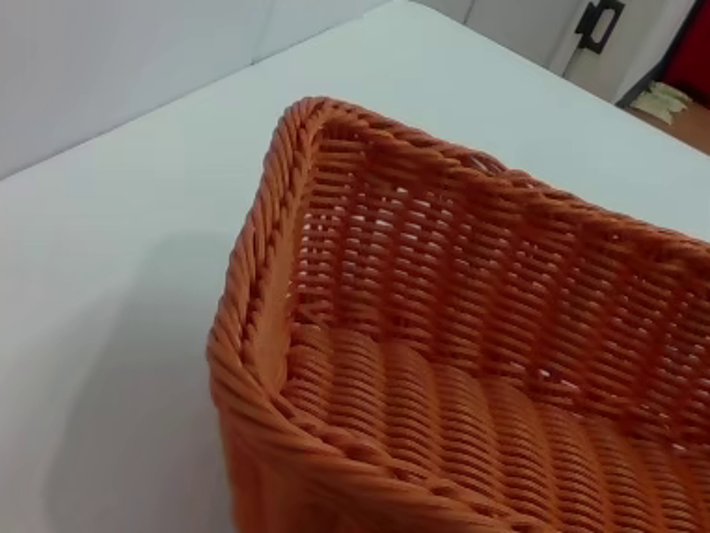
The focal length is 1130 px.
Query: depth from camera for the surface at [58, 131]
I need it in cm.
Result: Estimated at 53.9 centimetres.
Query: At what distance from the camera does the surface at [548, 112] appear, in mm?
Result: 773 millimetres, roughly.
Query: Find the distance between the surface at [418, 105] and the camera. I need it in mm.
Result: 715 millimetres from the camera.
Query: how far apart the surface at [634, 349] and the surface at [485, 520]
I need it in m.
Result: Just about 0.195 metres.
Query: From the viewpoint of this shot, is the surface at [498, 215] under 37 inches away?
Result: yes
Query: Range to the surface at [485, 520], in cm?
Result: It's roughly 31.4 centimetres from the lens.
